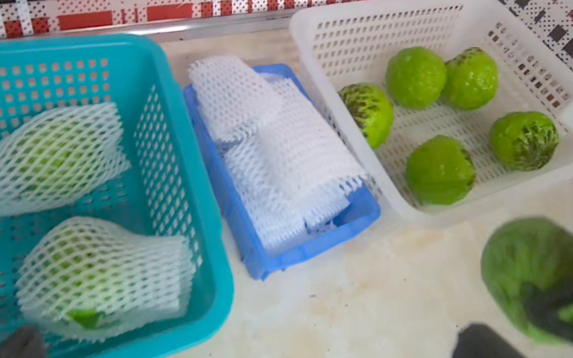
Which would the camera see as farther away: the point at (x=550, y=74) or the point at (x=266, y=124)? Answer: the point at (x=550, y=74)
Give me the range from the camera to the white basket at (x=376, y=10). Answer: ~51.6 cm
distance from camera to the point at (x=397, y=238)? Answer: ~48.9 cm
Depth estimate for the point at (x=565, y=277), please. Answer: ~26.3 cm
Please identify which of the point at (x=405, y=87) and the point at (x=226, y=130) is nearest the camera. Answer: the point at (x=226, y=130)
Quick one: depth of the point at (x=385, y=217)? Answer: ~42.5 cm
